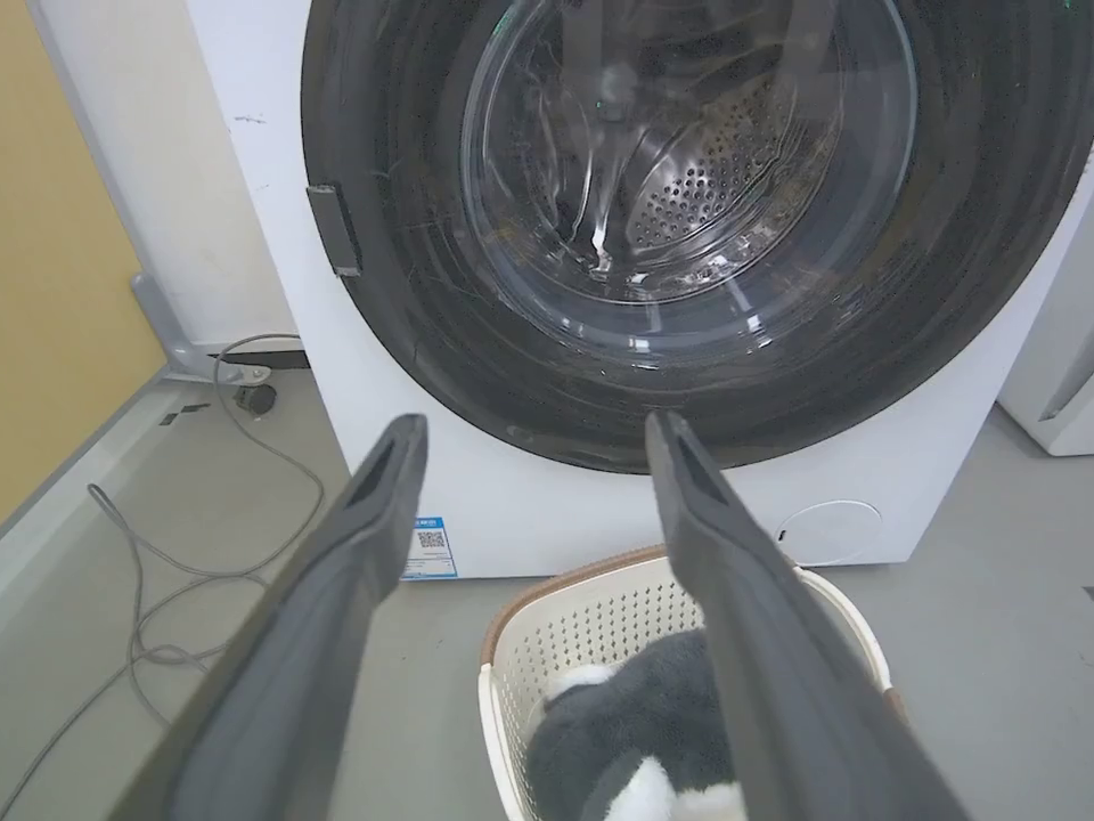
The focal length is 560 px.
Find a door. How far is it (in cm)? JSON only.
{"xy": [417, 227], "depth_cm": 38.6}
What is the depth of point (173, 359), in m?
1.01
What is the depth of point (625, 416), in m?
0.46
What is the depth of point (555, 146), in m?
0.41
